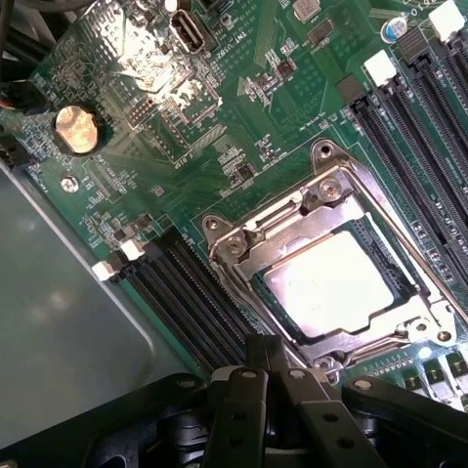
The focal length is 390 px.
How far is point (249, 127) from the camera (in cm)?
14.8
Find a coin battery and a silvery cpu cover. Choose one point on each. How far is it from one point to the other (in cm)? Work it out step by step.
Coin battery: at (77, 127), depth ≈ 16.0 cm
Silvery cpu cover: at (305, 219), depth ≈ 14.9 cm
Difference across the image ≈ 10.0 cm
Depth difference = 16.0 - 14.9 = 1.1 cm
Total distance = sqrt(difference across the image^2 + depth difference^2) = sqrt(10.0^2 + 1.1^2) = 10.1 cm
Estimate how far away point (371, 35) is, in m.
0.13
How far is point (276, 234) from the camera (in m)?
0.15
